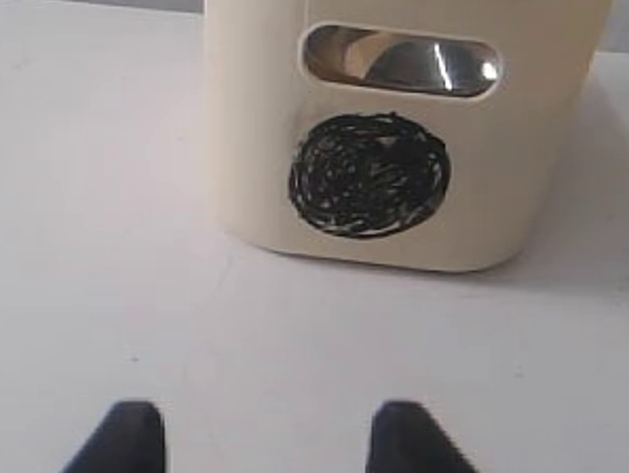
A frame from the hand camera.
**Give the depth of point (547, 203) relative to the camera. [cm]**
55.0 cm

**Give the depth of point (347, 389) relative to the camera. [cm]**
40.4 cm

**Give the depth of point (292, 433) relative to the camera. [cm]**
38.0 cm

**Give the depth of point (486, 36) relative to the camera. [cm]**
39.8 cm

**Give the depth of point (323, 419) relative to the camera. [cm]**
38.8 cm

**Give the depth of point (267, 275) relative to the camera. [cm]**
46.3 cm

